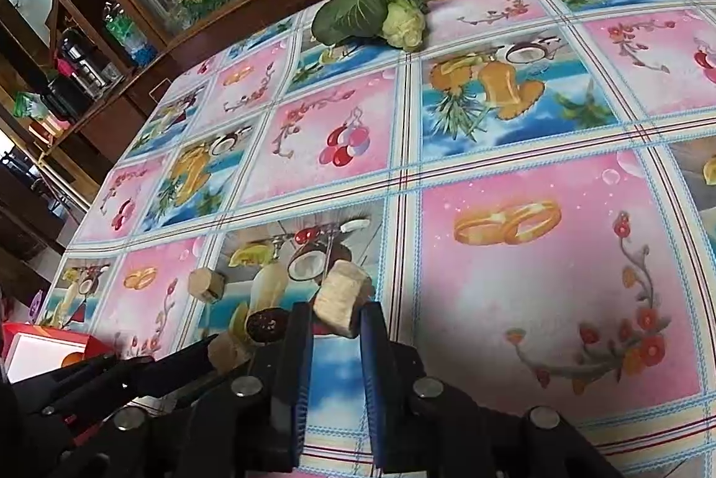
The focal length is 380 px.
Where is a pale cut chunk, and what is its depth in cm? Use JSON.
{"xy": [343, 299], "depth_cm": 11.2}
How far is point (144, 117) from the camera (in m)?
1.369
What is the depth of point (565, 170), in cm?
16.8
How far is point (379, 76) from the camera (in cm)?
30.5
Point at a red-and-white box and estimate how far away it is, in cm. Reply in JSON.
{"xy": [39, 347], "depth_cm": 30.6}
